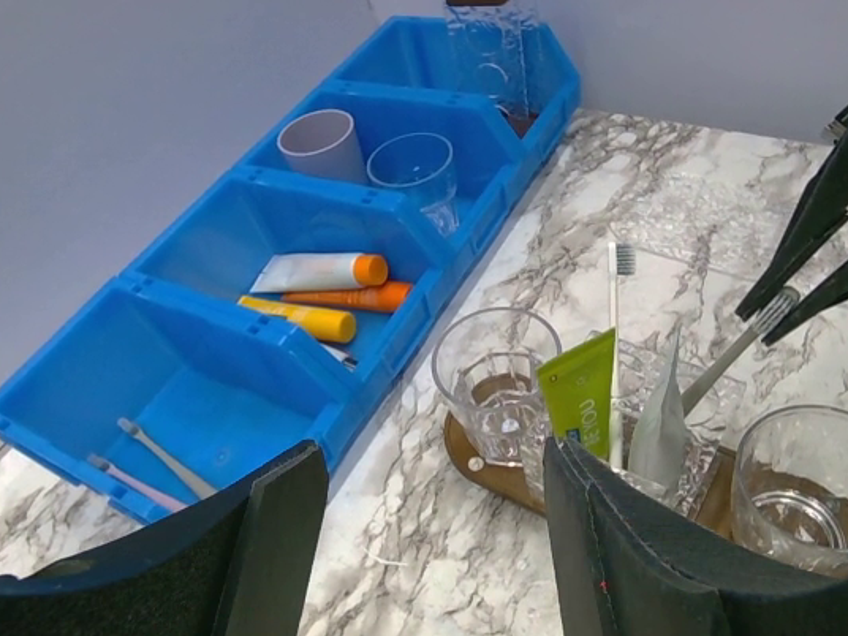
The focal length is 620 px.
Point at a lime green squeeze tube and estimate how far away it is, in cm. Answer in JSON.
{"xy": [575, 382], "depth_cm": 32.2}
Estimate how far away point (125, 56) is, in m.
0.605
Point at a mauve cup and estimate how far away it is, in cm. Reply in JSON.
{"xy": [318, 144], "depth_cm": 64.9}
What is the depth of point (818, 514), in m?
0.380
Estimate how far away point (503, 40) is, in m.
0.595
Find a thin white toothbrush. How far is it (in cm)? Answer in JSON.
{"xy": [785, 299], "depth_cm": 27.4}
